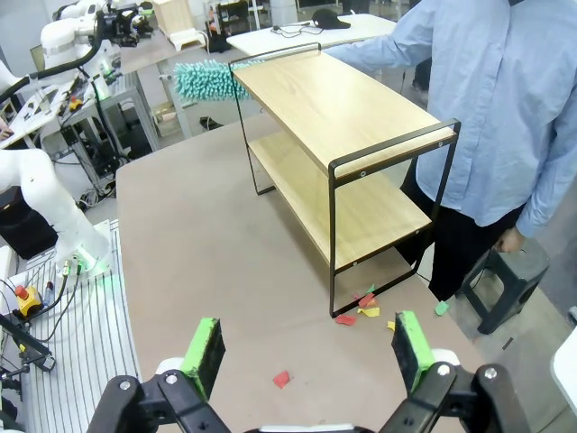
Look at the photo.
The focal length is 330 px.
Q1. Looking at this photo, what's the depth of pixel (270, 299) (centimeters)? Number only.
A1. 65.0

Q2. What's the camera's distance to pixel (267, 185) (centimeters)? Number only.
A2. 88.8

Q3. Find the distance between pixel (375, 257) and the camera. (Unit: centimeters) Number only.
A3. 66.1

Q4. Depth reading at pixel (198, 236) (centimeters)? Number only.
A4. 81.6

